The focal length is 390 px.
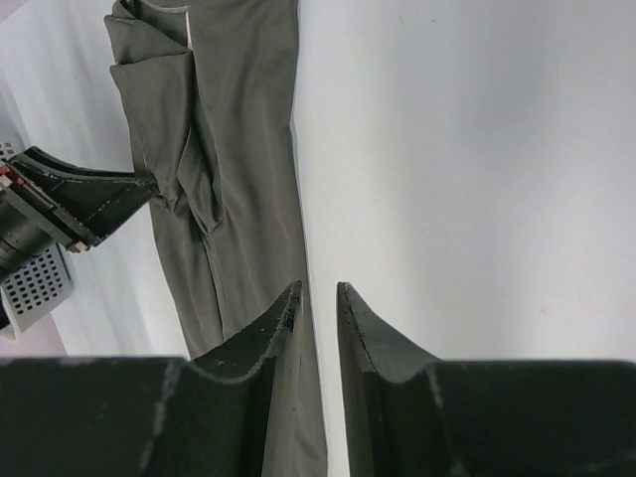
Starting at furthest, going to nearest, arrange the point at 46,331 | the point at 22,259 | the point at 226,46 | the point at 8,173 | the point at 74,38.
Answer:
the point at 46,331 > the point at 74,38 > the point at 22,259 > the point at 8,173 > the point at 226,46

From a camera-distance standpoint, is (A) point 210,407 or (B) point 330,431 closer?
(A) point 210,407

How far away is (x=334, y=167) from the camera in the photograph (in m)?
0.297

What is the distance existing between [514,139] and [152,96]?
1.068 feet

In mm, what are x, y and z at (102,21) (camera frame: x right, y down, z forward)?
(-227, -227, 396)

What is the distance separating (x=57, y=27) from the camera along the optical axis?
44.5cm

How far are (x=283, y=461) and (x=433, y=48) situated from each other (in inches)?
9.25

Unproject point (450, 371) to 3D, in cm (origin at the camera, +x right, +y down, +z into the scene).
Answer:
(1.1, 1.1, 3.2)

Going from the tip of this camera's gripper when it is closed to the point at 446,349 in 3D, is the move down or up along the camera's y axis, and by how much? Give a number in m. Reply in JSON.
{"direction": "down", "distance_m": 0.065}

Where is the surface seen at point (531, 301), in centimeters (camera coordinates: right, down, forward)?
(13.4, 3.9, 24.8)

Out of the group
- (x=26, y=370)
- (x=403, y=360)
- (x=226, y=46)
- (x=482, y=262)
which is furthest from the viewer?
(x=226, y=46)

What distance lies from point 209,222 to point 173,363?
344mm

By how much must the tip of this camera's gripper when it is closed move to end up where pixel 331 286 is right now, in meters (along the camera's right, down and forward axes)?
(0.009, 0.022, 0.187)

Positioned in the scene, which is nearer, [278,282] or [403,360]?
[403,360]

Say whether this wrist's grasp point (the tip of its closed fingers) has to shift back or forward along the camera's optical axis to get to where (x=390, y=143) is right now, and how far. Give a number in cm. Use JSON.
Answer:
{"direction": "forward", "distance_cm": 11.7}

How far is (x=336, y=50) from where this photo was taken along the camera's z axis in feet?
0.876

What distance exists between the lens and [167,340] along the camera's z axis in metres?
0.540

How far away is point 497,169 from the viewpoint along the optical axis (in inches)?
9.23

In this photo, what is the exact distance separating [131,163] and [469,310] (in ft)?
1.299

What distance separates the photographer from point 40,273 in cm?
61.0

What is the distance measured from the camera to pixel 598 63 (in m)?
0.193

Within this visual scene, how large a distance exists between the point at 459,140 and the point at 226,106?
18.3cm

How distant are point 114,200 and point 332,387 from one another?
0.288 metres

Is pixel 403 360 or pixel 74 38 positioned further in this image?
pixel 74 38

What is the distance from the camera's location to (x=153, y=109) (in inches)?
14.97

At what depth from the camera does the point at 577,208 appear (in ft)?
0.714

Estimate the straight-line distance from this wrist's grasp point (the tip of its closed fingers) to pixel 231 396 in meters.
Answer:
0.106
